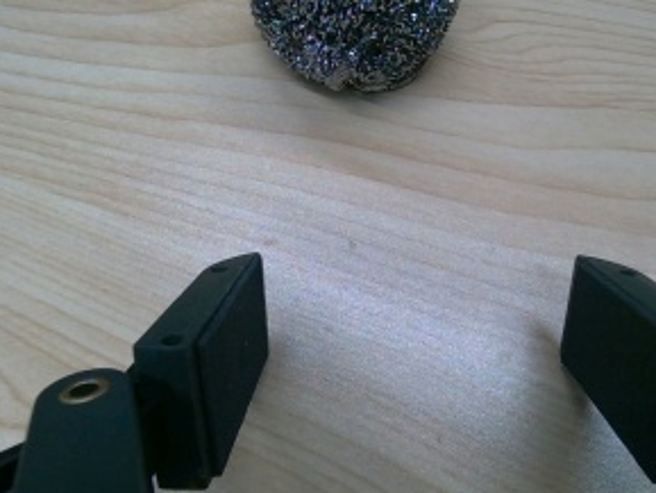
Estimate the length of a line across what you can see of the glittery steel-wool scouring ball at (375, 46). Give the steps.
Real size ~ 4.6 cm
Edge pixels: (268, 46), (439, 46)
Apparent size = 439 - 268 = 171 px
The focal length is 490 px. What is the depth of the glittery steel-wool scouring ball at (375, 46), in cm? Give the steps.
Depth = focal length * real size / apparent size = 490 * 4.6 / 171 = 13.2 cm
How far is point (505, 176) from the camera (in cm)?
12.9
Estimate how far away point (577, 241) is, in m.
0.119
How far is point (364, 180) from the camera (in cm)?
12.7
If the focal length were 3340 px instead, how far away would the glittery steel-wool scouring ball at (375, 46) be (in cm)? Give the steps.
Depth = focal length * real size / apparent size = 3340 * 4.6 / 171 = 89.8 cm
